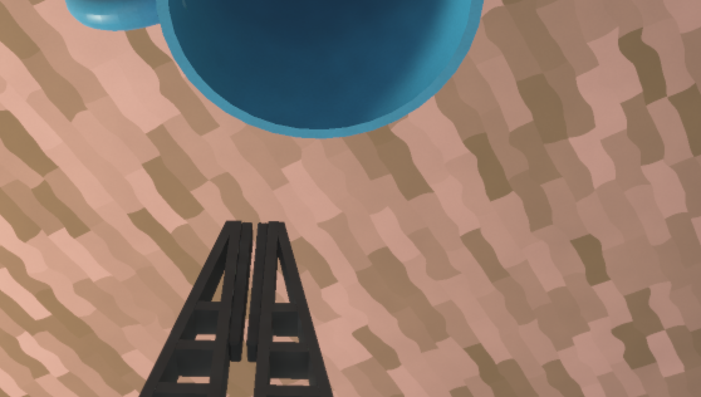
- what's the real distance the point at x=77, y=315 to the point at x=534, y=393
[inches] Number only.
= 9.7
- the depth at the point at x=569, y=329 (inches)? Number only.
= 17.1
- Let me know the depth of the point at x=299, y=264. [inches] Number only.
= 15.7
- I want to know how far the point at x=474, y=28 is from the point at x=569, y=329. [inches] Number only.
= 10.4
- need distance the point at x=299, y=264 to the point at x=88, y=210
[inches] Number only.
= 4.0
